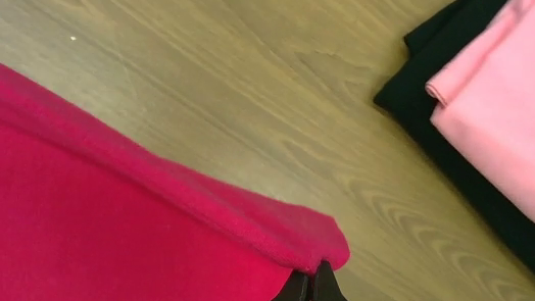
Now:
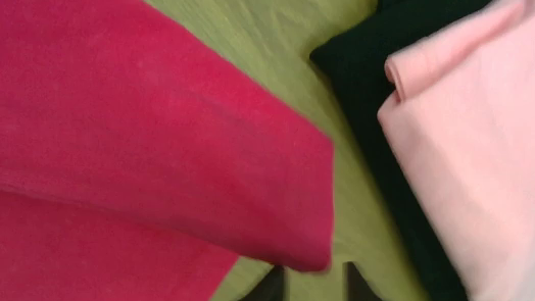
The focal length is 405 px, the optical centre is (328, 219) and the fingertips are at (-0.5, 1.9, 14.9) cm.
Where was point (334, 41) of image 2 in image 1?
[387, 86]
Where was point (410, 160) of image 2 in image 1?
[465, 145]
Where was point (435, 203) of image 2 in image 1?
[494, 170]
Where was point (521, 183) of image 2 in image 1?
out of view
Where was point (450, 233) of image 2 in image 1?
[514, 189]
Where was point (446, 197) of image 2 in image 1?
[501, 163]
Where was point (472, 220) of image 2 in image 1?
[528, 175]
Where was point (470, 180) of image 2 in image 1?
[514, 145]
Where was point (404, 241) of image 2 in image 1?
[484, 214]
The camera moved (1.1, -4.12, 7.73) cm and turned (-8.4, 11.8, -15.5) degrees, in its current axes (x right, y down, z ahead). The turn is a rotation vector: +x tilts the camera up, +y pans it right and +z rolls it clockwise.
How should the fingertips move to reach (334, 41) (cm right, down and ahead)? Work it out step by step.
In image 1: (387, 86)
Lens distortion: small
Corrected for the turn = (387, 86) rotated by (8.4, -11.8, 15.5) degrees = (348, 31)
Parallax in x = 348 − 334 = 14 px
Pixels from centre = 348 − 328 = 20 px
Depth = (focal length × move right − pixels from centre × move ahead) / parallax = (405 × 1.1 − 20 × 7.73) / 14 = (445.5 − 154.6) / 14 = 290.9 / 14 = 20.8 cm
Right of the camera = (x − centre x) × depth / focal length = (334 − 328) × 20.8 / 405 = 0.3 cm
Down from the camera = (y − centre y) × depth / focal length = (41 − 219) × 20.8 / 405 = -9.1 cm
From the fingertips = (right, down, depth) − fingertips = (0.3, -9.1, 20.8) − (-0.5, 1.9, 14.9) = (0.8, -11.0, 5.9) cm
Between the fingers? no
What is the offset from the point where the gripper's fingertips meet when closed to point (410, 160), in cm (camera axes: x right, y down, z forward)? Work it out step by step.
In image 1: (465, 145)
Lens distortion: small
Corrected for the turn = (465, 145) rotated by (8.4, -11.8, 15.5) degrees = (403, 116)
Parallax in y = 116 − 160 = -44 px
Pixels from centre = 116 − 219 = -103 px
Depth = (focal length × move down − pixels from centre × move ahead) / parallax = (405 × (-4.12) − (-103) × 7.73) / (-44) = (-1668.6 − (-796.19)) / (-44) = -872.41 / (-44) = 19.8 cm
Right of the camera = (x − centre x) × depth / focal length = (410 − 328) × 19.8 / 405 = 4.0 cm
Down from the camera = (y − centre y) × depth / focal length = (160 − 219) × 19.8 / 405 = -2.9 cm
From the fingertips = (right, down, depth) − fingertips = (4.0, -2.9, 19.8) − (-0.5, 1.9, 14.9) = (4.5, -4.8, 4.9) cm
Between the fingers? no
